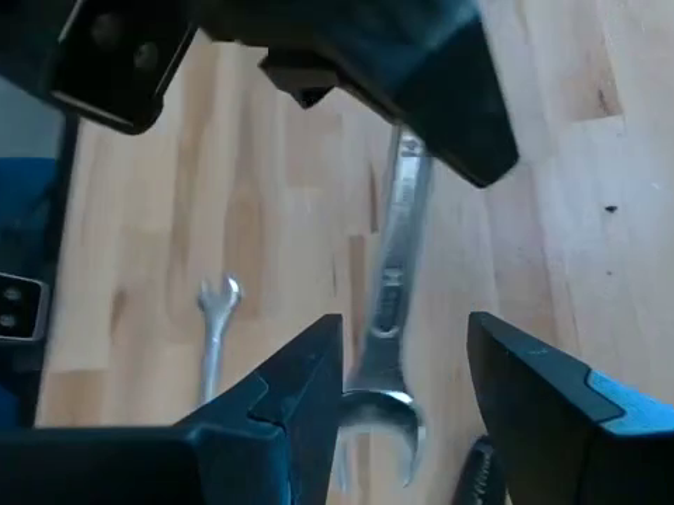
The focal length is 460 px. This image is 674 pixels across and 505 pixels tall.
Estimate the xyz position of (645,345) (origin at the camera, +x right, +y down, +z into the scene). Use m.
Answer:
(0.160, 0.049, 0.226)

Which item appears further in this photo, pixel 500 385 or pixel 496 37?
pixel 496 37

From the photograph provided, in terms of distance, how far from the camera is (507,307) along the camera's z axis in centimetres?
25.2

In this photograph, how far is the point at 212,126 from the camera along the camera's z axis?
35.2cm

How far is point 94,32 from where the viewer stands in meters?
0.12

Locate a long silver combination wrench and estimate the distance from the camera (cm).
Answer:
(392, 293), 11.9 cm

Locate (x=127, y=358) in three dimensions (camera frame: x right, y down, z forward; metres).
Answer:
(-0.142, 0.072, 0.318)

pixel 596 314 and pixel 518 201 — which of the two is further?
pixel 518 201

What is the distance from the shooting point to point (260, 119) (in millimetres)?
341

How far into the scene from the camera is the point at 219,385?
292 mm

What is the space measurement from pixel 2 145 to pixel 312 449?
6.779 feet

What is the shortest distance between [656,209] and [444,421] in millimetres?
167

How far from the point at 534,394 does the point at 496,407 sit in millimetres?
18

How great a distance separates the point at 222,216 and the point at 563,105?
9.32 inches

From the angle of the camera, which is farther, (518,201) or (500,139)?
(518,201)

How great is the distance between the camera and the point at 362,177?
0.30m

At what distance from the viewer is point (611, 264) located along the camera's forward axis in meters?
0.24

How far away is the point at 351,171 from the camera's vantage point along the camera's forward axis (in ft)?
1.00
